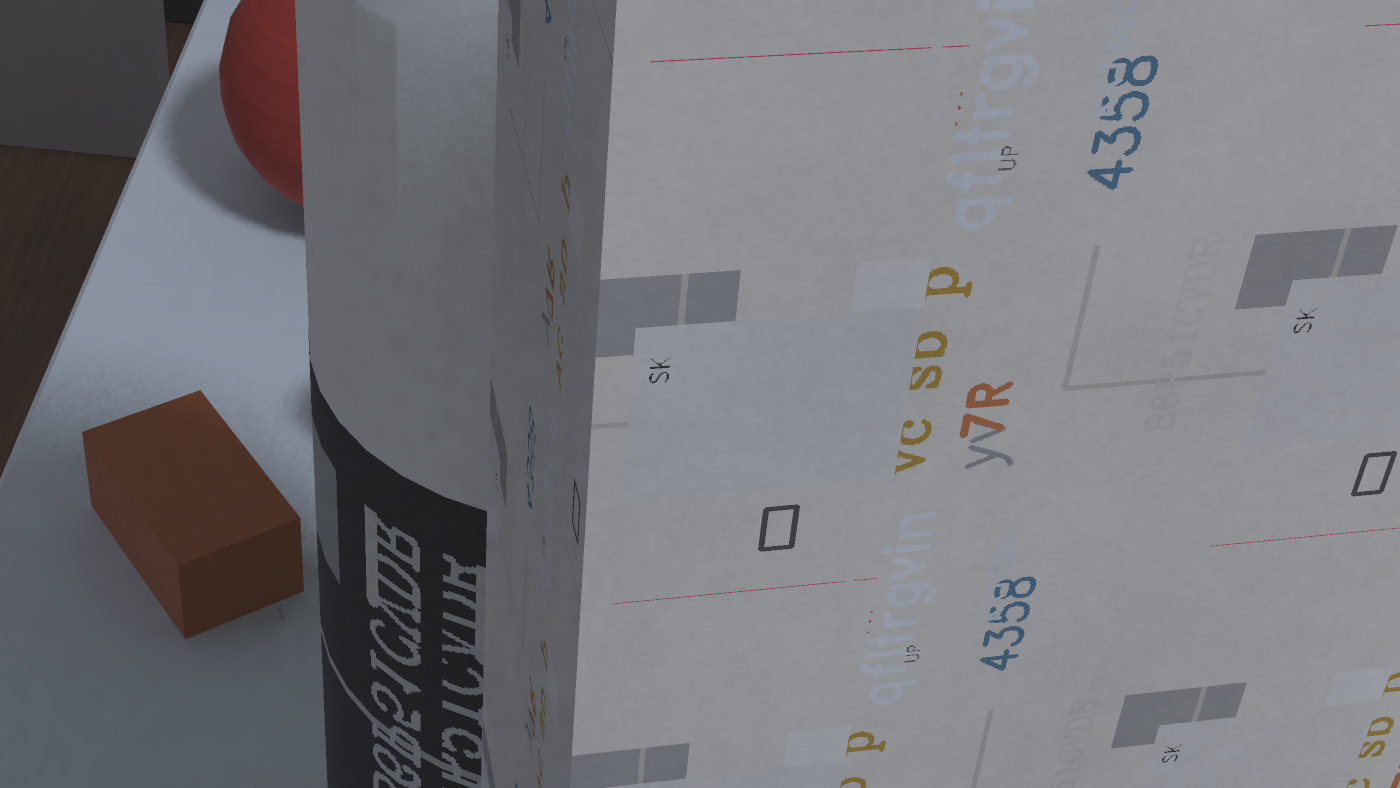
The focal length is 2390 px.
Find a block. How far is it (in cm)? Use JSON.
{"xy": [194, 513], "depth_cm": 52.9}
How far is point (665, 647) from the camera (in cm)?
21.7
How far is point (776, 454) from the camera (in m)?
0.204
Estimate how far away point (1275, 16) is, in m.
0.184
